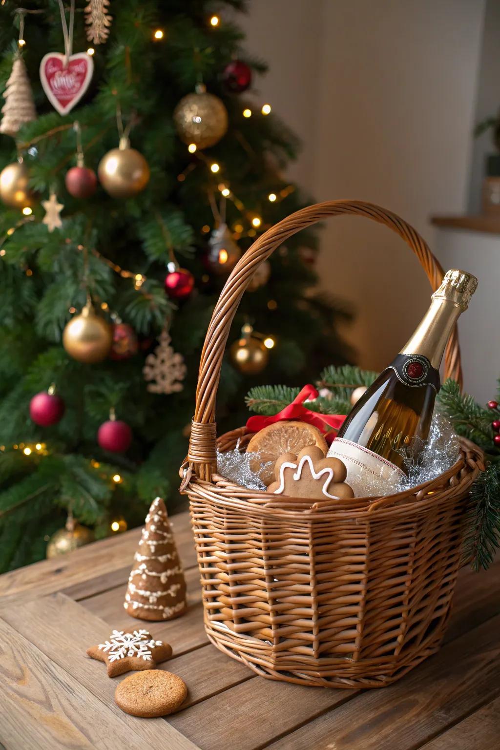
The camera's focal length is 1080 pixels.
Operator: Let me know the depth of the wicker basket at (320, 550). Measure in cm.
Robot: 91.8 cm
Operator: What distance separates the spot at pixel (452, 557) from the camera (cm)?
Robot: 100.5 cm
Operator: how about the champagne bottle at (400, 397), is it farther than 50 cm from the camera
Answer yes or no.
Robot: yes
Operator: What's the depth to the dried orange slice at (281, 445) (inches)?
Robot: 41.7 in
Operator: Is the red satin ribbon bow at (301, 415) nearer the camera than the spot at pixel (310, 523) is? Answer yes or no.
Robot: no
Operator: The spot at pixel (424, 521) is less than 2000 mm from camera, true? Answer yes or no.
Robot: yes
